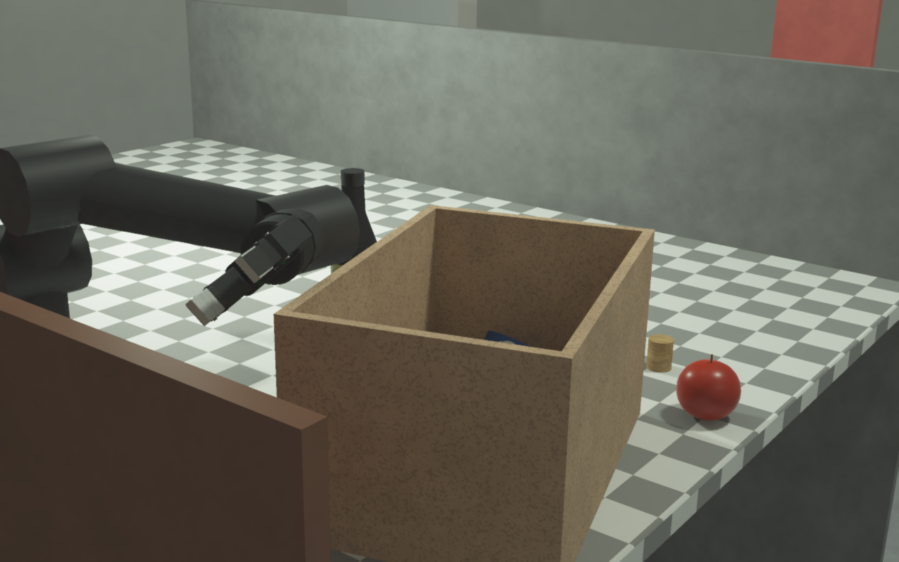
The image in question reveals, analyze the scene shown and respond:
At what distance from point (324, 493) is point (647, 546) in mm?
514

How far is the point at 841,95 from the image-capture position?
5.594ft

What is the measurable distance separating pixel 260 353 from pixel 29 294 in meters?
0.298

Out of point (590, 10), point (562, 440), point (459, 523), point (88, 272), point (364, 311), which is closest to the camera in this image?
point (562, 440)

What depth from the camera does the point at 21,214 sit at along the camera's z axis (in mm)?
1145

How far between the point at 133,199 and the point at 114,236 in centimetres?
74.3

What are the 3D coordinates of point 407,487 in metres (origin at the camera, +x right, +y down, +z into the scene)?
(-0.036, 0.177, 0.946)

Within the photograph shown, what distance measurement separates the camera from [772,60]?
1757mm

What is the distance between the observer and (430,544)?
0.956 m

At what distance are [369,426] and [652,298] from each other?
793 millimetres

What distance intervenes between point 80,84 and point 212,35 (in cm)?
188.8

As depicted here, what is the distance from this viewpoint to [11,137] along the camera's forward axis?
164.20 inches

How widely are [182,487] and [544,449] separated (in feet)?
1.078

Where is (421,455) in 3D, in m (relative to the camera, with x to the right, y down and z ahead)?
(-0.024, 0.147, 0.931)

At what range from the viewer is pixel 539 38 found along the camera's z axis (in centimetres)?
200.6

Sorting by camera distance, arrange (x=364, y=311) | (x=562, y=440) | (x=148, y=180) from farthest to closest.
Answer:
1. (x=148, y=180)
2. (x=364, y=311)
3. (x=562, y=440)

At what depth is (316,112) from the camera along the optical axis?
239.2cm

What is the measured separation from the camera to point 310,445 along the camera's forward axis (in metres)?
0.589

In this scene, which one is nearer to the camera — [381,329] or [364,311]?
[381,329]

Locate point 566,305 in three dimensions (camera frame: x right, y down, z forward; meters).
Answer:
(0.132, 0.027, 1.245)

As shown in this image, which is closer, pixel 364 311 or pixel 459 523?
pixel 459 523

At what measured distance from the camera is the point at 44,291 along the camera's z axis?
1255 mm

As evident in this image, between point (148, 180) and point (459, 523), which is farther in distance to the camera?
point (148, 180)
